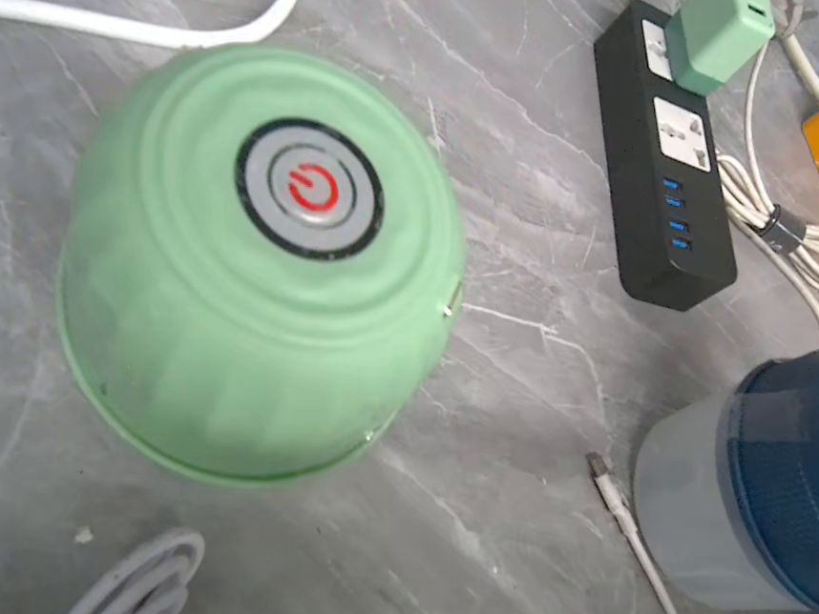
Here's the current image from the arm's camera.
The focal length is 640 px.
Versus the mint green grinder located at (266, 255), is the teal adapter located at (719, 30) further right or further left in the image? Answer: right
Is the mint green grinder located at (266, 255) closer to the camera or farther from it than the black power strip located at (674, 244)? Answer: closer
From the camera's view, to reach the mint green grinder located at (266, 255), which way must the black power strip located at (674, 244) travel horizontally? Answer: left
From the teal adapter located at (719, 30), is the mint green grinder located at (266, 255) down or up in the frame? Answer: down
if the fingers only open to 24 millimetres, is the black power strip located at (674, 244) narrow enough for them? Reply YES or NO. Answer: NO
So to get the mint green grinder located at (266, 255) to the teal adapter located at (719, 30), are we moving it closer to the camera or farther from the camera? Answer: farther
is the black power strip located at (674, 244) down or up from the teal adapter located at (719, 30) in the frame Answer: down
